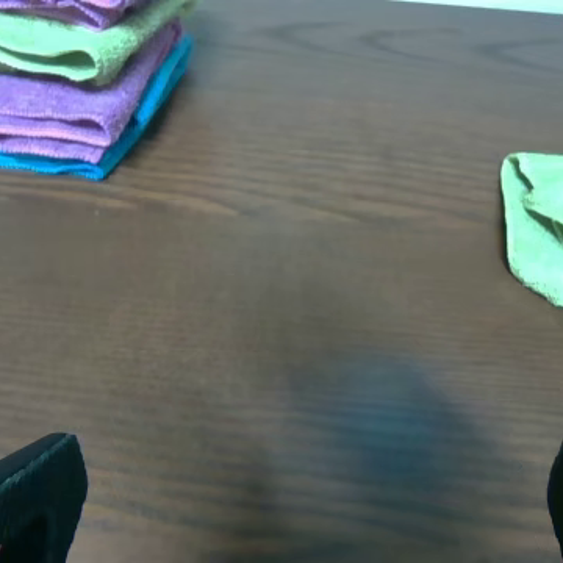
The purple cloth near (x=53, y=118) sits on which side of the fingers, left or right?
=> Left
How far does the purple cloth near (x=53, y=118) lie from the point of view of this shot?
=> 30.0 centimetres
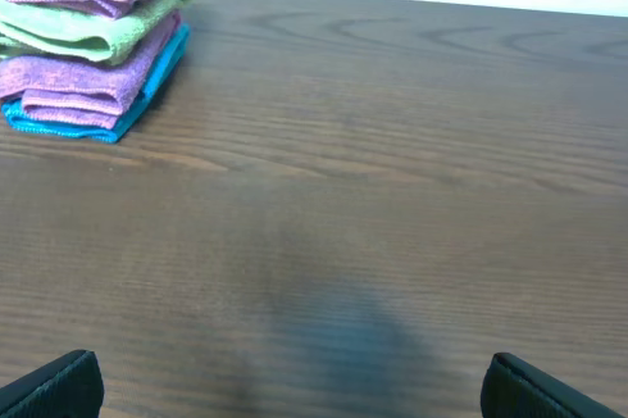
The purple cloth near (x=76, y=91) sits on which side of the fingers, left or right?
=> Left
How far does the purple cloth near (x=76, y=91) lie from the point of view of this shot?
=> 30.0 centimetres
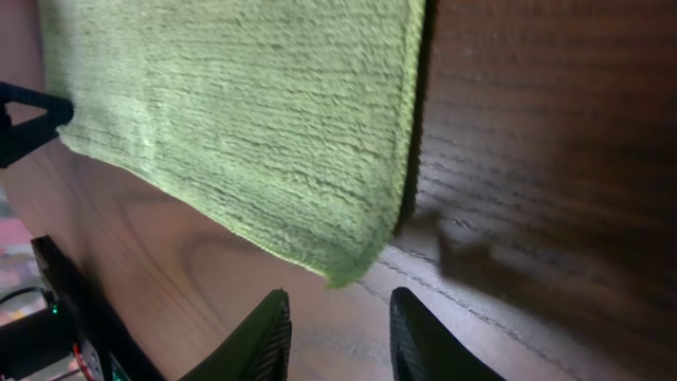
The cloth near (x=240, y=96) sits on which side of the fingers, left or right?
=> Left
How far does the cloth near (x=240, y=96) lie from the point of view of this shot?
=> 13.8 centimetres
